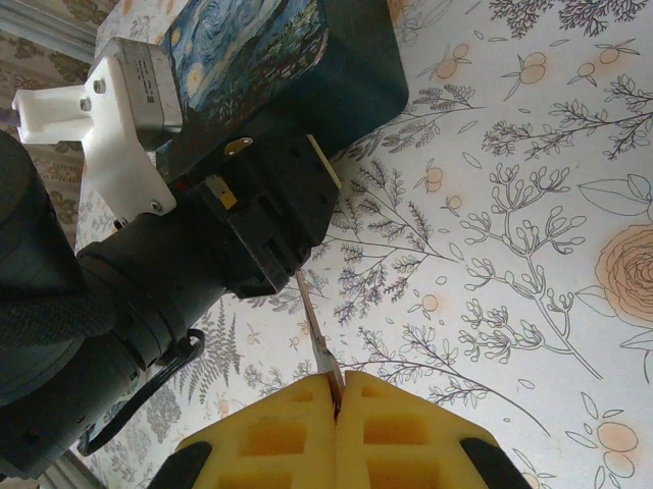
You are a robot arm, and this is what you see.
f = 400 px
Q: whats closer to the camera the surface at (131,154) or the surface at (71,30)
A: surface at (131,154)
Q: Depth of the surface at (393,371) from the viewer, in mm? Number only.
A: 224
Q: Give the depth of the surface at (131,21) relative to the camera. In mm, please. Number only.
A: 591
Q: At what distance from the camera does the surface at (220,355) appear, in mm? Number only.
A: 342
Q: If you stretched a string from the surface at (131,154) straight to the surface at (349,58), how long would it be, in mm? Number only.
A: 108
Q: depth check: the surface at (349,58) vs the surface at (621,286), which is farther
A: surface at (349,58)
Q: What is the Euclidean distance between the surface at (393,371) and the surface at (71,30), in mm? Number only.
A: 859
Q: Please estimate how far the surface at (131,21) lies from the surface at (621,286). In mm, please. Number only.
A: 695
